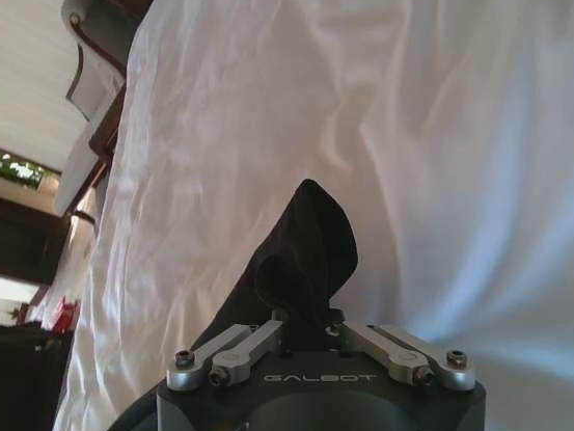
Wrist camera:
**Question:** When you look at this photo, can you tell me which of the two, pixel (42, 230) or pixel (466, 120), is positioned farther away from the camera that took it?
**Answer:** Pixel (42, 230).

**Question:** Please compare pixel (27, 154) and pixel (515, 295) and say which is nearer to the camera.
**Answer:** Pixel (515, 295).

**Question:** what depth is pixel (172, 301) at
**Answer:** 46.4 centimeters.

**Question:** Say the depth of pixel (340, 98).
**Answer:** 37.2 centimeters.

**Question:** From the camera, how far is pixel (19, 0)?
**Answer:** 304.9 centimeters.

